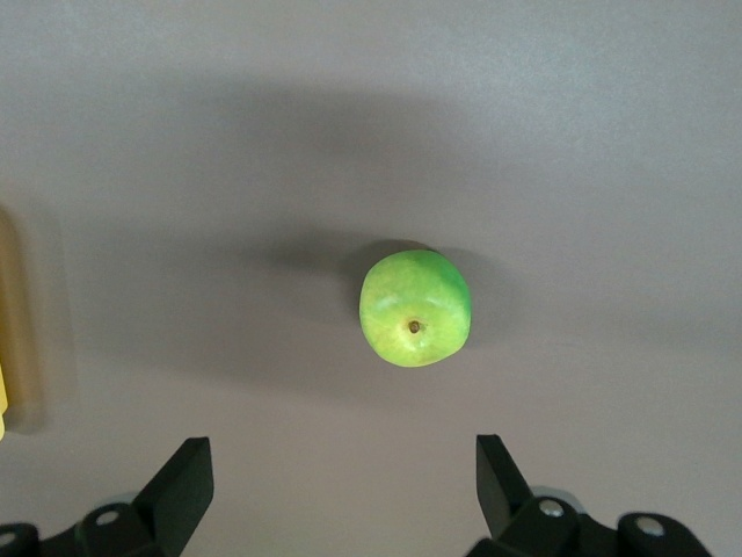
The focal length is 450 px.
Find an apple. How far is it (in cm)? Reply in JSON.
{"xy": [414, 308], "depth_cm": 29.4}
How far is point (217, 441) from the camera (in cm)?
44.8
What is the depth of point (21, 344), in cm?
43.5
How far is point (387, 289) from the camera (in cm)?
29.7
